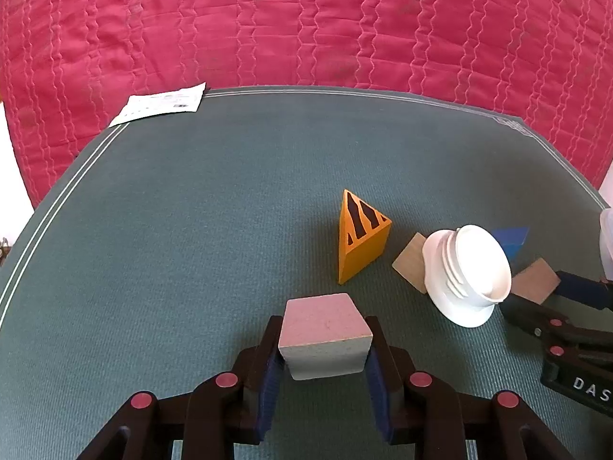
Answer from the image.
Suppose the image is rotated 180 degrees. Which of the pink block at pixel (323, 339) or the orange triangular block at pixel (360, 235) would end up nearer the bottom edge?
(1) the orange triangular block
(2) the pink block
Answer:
1
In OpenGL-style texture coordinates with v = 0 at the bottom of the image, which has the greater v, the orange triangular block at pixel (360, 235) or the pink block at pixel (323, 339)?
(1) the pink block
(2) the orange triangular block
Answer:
2
